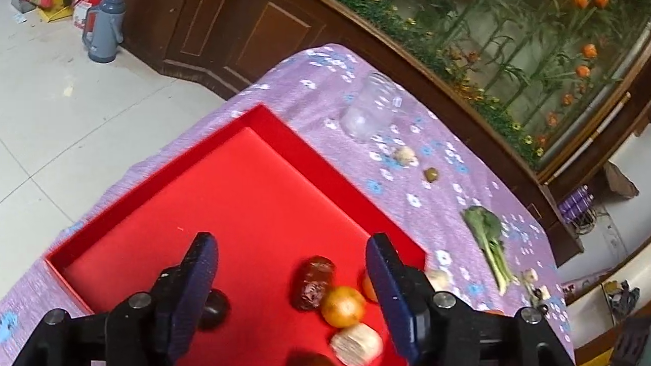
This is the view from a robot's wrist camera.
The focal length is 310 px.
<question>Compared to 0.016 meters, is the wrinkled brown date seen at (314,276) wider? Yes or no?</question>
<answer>Yes</answer>
